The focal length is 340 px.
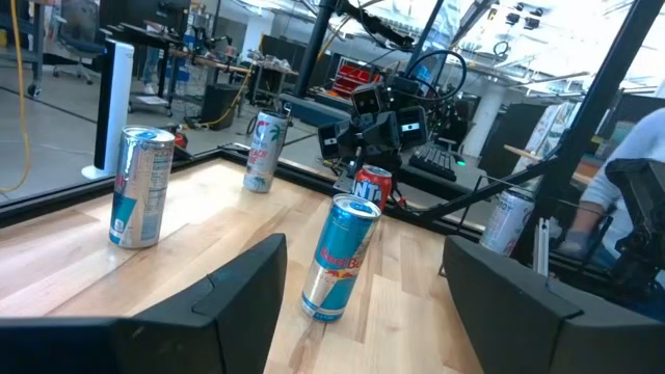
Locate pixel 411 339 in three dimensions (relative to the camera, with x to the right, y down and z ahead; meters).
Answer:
(0.085, 0.166, 0.372)

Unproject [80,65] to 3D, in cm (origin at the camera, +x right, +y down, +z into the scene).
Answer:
(-309.0, -150.4, 403.0)

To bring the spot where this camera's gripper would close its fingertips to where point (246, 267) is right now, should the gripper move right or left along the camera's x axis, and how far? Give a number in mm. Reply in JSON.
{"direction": "left", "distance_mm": 31}

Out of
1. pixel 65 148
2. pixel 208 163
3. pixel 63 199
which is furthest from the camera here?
pixel 65 148

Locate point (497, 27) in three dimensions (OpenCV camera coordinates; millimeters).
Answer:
(1990, -2001, 4105)

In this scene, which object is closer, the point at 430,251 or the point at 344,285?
the point at 344,285

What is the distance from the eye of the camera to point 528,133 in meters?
2.831

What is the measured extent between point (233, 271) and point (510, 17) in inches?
195.28

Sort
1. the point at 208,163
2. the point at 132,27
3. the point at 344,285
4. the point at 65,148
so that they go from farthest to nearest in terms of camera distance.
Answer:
the point at 132,27
the point at 65,148
the point at 208,163
the point at 344,285

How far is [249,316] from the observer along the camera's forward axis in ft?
0.235

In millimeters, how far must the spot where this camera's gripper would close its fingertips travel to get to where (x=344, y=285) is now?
264

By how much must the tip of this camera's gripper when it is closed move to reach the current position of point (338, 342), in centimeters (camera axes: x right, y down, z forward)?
(-0.7, 13.5, 22.9)

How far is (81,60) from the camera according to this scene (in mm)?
4031

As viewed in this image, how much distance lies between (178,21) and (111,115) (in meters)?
2.087

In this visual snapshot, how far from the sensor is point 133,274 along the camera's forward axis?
1.139 feet

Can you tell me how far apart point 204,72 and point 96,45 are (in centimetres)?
119.5

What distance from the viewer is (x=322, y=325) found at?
355 millimetres

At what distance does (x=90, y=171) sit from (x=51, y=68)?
3.027m

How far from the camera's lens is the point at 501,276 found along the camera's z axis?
0.250 ft

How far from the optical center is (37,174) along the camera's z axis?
6.675 feet

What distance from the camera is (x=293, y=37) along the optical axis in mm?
4635

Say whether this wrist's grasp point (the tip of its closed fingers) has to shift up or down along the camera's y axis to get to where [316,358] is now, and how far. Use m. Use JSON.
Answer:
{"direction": "down", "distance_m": 0.138}

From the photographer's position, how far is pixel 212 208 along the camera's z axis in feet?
1.725

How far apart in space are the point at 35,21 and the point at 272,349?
4.671 m

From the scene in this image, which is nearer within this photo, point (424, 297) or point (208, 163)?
point (424, 297)

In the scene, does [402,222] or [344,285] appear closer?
[344,285]

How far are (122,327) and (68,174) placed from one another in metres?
2.713
